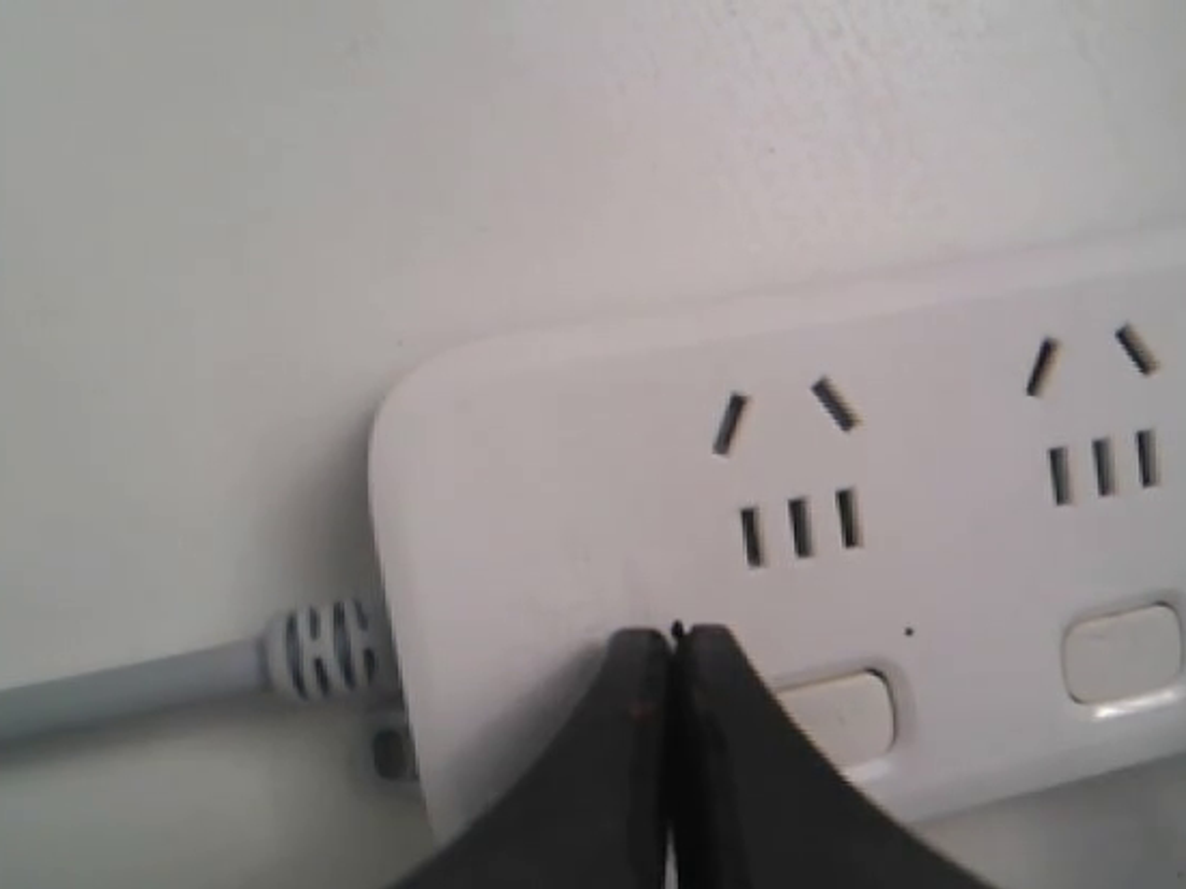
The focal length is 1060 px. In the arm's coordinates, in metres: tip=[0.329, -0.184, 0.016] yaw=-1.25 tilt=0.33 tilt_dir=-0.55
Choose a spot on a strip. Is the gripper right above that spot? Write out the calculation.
Strip: at (620, 496)
Going straight down, the gripper lands at: (611, 660)
Gap right in the picture ≈ -0.004 m
Gap up in the picture ≈ 0.028 m
Picture right, in the arm's axes = (cos(yaw), sin(yaw)) = (cos(-1.25), sin(-1.25)) = (0.315, -0.949)
Picture up, in the arm's axes = (-sin(yaw), cos(yaw)) = (0.949, 0.315)
Move = gap right × picture right + gap up × picture up = -0.004 × (0.315, -0.949) + 0.028 × (0.949, 0.315) = (0.025, 0.013) m
Target = tip + move = (0.329, -0.184) + (0.025, 0.013) = (0.354, -0.171) m
Distance to move = √(0.025² + 0.013²) = 0.028 m
Lined up (within 0.02 m)? 0.028 ≥ 0.02, so no
